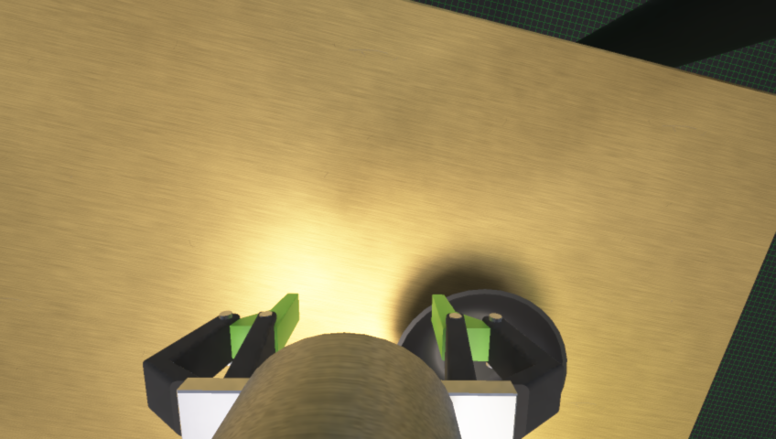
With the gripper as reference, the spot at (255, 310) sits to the left.
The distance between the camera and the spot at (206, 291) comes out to 9.4 inches.
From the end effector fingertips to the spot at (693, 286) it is 9.6 inches.
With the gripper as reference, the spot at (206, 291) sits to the left.
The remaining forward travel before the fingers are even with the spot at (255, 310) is 3.0 inches.
